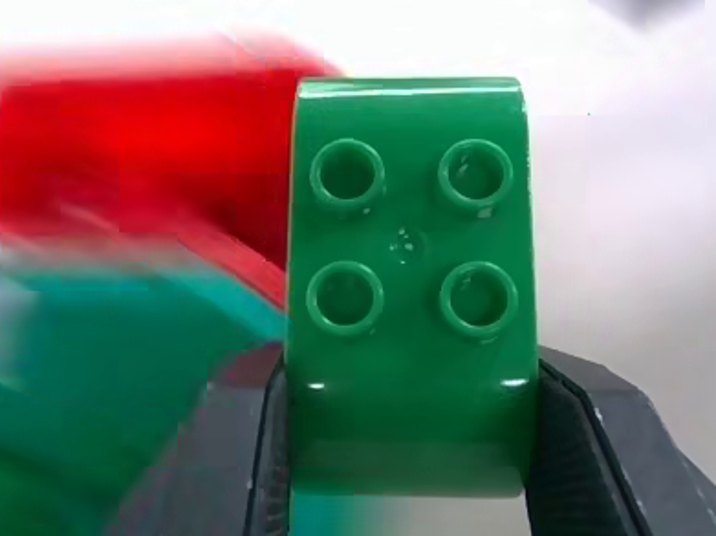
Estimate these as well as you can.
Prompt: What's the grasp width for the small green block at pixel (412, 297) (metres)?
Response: About 0.029 metres.

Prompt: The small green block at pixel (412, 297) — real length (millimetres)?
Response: Roughly 53 millimetres.

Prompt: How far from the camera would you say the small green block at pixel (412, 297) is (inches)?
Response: 3.4 inches from the camera.

